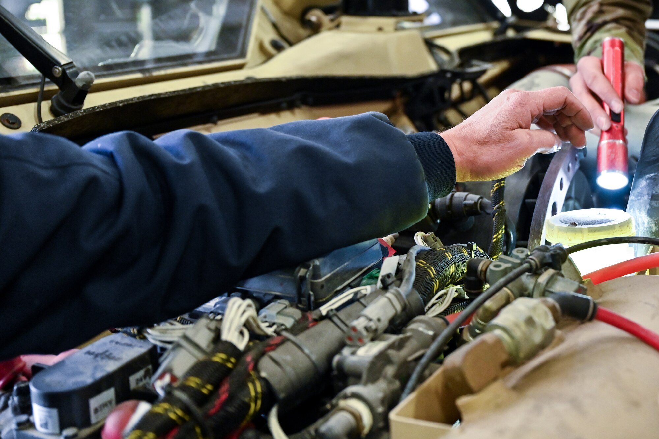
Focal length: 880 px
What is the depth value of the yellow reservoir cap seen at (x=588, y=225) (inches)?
About 42.5in.
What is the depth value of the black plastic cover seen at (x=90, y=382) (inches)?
About 32.0in.
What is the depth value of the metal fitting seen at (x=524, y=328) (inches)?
About 31.4in.
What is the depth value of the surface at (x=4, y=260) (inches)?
About 31.9in.
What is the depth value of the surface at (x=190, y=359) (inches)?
About 32.2in.
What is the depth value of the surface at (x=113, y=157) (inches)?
About 34.6in.
